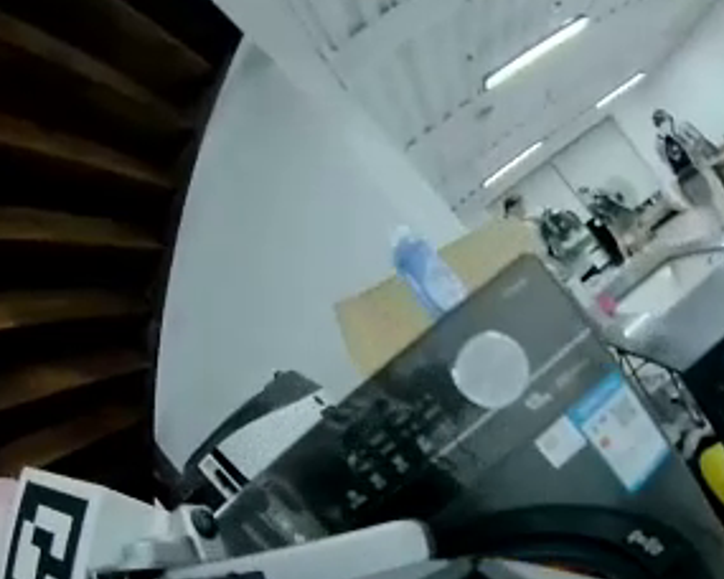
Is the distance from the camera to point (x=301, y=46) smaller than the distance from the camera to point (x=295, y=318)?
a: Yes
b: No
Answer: b
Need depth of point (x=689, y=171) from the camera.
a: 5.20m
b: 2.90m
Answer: b
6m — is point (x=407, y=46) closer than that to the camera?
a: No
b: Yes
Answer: b
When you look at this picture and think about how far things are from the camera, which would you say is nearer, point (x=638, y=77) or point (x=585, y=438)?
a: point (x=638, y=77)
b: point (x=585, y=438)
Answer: b
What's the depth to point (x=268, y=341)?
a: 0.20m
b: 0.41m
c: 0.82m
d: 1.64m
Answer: d
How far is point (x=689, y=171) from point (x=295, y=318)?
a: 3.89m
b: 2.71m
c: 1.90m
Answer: a
